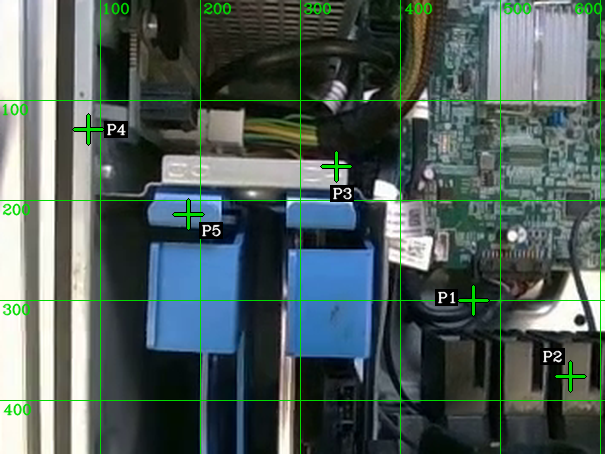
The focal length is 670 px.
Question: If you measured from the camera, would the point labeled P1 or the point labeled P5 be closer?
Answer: the point labeled P5

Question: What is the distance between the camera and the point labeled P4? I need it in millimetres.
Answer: 148 millimetres

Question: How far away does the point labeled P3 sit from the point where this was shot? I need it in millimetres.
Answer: 163 millimetres

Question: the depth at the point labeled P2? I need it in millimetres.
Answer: 229 millimetres

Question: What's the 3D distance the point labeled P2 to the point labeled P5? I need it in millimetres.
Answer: 149 millimetres

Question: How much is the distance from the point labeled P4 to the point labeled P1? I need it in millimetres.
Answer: 199 millimetres

